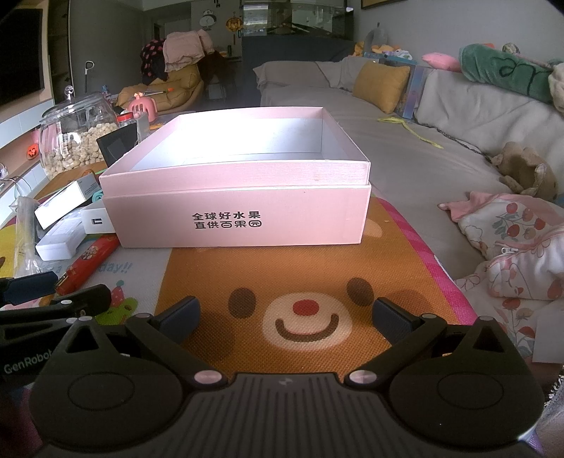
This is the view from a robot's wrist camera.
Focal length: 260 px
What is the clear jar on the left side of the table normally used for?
It is normally used for storing things and keeping them visible.
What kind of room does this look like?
It looks like a lived-in living room with a large grey sofa.
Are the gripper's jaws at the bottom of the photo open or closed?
They are open.
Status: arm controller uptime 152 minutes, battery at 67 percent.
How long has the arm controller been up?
The arm controller has been up for 152 minutes.
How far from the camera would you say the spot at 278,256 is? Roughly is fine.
19 centimeters
